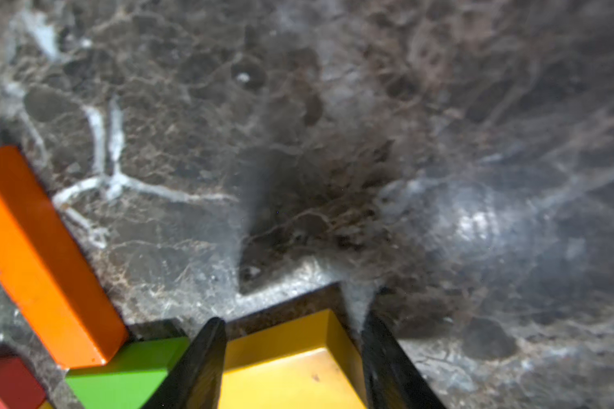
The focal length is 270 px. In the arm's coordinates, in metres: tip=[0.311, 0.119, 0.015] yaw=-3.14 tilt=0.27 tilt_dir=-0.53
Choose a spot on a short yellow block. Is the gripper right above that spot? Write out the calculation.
Short yellow block: at (285, 368)
Spot straight below the gripper: (293, 325)
Offset right in the picture: about 0.000 m
Offset up in the picture: about -0.008 m
Picture right, in the arm's axes = (cos(yaw), sin(yaw)) = (cos(-3.14), sin(-3.14)) = (-1.000, -0.002)
Picture up, in the arm's axes = (-sin(yaw), cos(yaw)) = (0.002, -1.000)
Move = offset right * picture right + offset up * picture up = 0.000 * (-1.000, -0.002) + (-0.008) * (0.002, -1.000) = (0.000, 0.008) m
Target = tip + move = (0.311, 0.119) + (0.000, 0.008) = (0.311, 0.127) m
Length of the move = sqrt(0.000^2 + 0.008^2) = 0.008 m
Lined up (within 0.02 m)? 0.008 < 0.02, so yes
